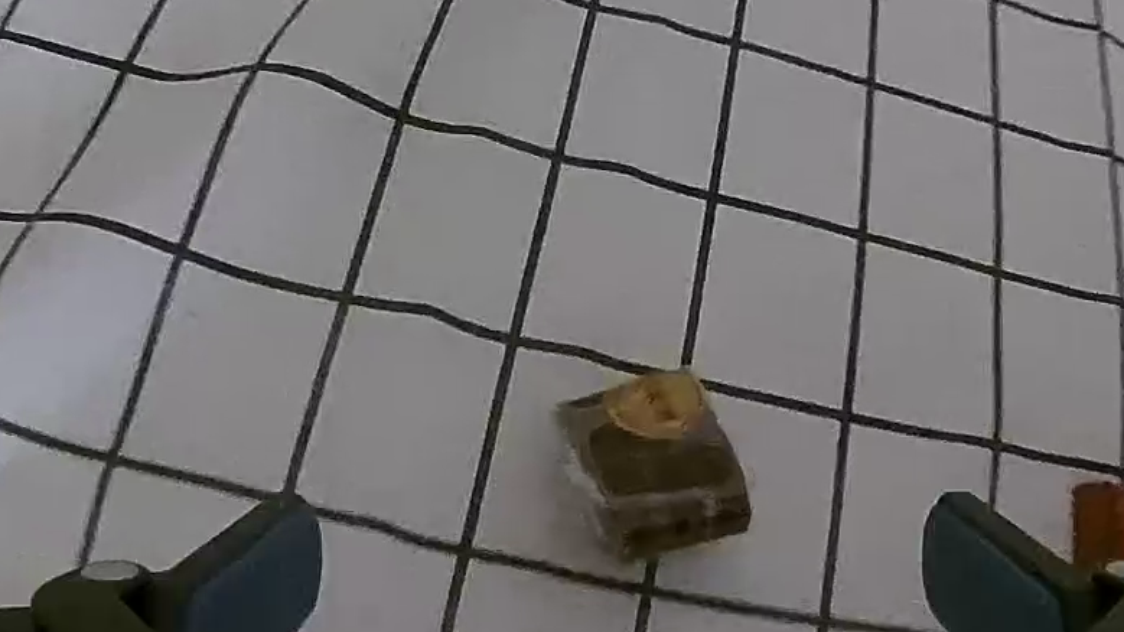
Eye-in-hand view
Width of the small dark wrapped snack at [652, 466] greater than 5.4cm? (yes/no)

no

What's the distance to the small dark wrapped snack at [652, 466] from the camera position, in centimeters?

About 20cm from the camera.

